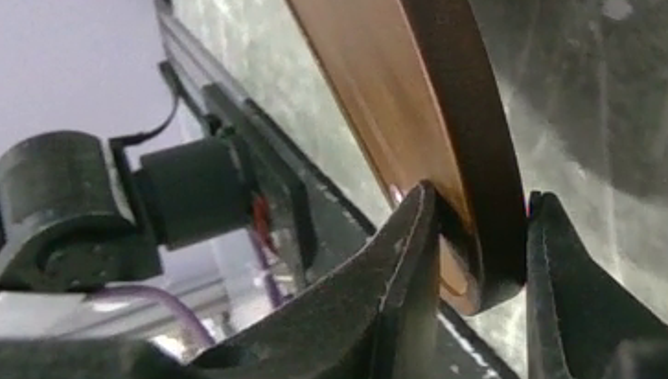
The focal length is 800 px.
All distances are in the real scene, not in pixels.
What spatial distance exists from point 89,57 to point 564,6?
2.166ft

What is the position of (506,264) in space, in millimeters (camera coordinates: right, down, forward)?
(28, 12, 127)

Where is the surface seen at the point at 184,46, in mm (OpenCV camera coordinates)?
(-116, -116, 679)

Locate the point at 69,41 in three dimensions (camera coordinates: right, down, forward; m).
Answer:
(-0.227, -0.133, 0.762)

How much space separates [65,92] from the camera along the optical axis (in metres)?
0.778

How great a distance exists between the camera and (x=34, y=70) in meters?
0.763

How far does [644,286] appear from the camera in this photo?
0.177 metres

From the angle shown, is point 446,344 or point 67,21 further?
point 67,21

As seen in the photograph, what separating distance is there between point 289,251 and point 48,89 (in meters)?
0.382

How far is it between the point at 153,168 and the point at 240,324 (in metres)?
0.381

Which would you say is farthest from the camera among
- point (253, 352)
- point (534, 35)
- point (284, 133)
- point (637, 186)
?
point (284, 133)

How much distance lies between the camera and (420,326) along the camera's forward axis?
0.313ft

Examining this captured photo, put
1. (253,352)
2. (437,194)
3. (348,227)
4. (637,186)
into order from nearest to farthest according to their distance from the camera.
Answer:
(253,352), (437,194), (637,186), (348,227)

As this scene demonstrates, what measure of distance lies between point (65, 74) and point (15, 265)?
0.337 meters

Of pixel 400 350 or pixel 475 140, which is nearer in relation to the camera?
pixel 400 350

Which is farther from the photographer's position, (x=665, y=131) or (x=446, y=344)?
(x=446, y=344)

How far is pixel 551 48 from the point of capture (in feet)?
0.604

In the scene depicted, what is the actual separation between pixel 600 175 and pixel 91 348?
16.0cm

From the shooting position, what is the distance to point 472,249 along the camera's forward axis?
0.423 feet

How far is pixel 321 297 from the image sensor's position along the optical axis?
0.315ft

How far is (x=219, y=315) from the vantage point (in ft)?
3.034

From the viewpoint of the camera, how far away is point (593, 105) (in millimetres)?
174

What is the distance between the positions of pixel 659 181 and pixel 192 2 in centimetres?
51.5
